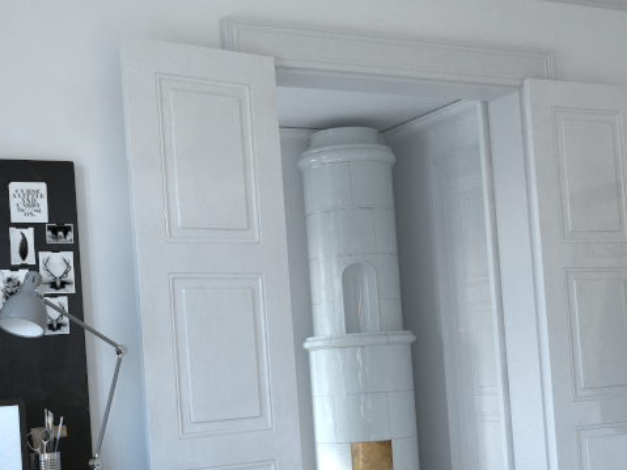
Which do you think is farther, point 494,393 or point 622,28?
point 494,393

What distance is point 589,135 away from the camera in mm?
5405

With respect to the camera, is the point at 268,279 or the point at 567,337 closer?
the point at 268,279

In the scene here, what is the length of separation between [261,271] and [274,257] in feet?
0.28

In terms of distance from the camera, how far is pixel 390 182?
7.99 meters

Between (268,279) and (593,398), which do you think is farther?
(593,398)

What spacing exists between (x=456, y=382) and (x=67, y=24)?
13.9 feet

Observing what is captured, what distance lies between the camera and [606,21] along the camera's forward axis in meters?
5.67

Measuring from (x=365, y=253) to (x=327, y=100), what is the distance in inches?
41.3

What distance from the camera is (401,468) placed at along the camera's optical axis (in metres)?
7.56

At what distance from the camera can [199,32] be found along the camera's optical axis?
4616 millimetres

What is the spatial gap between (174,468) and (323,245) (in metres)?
3.79

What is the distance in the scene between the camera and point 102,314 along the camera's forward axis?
4265mm

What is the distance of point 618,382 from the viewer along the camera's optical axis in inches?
208

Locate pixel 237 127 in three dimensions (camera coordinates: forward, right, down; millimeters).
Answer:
(4519, -290, -408)

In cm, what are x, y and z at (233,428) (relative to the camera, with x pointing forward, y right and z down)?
(432, -30, 73)

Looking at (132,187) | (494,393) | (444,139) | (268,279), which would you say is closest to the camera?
(132,187)

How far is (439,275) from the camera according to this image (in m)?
7.92

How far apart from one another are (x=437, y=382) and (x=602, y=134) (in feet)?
9.94

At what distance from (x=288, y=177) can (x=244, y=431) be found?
4017 millimetres

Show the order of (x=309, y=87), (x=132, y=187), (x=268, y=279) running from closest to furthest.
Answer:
1. (x=132, y=187)
2. (x=268, y=279)
3. (x=309, y=87)

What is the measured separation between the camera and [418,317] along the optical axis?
8257 millimetres

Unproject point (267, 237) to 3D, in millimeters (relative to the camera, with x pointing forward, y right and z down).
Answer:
(4532, -177, 12)
